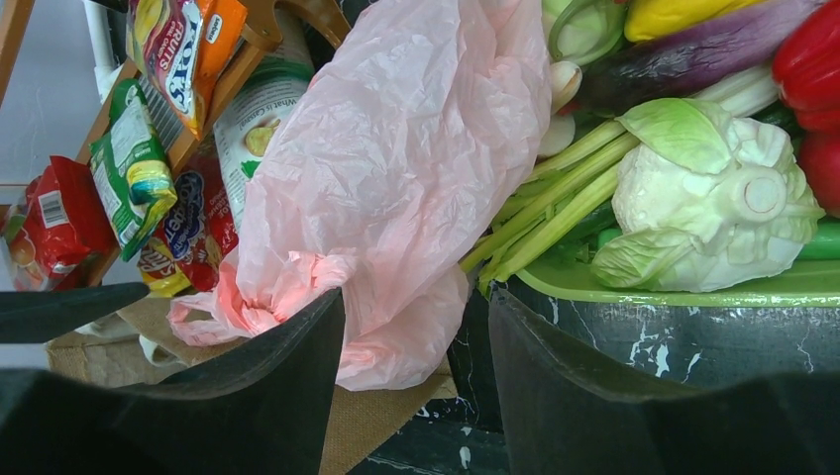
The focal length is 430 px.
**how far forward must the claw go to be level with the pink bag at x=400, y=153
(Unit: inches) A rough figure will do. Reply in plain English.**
Along the tool axis, the pink bag at x=400, y=153 sits beyond the tool tip by 4 inches.

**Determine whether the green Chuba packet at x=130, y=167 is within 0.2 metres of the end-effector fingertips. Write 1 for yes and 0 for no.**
0

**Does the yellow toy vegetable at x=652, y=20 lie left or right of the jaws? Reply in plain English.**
The lateral correction needed for the yellow toy vegetable at x=652, y=20 is to the right.

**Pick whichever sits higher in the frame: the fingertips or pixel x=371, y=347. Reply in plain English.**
In the frame, the fingertips appear higher than pixel x=371, y=347.

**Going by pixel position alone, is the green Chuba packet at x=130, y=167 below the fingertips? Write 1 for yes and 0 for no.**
0.

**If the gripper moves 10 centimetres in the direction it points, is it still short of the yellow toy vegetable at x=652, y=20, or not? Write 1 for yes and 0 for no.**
1

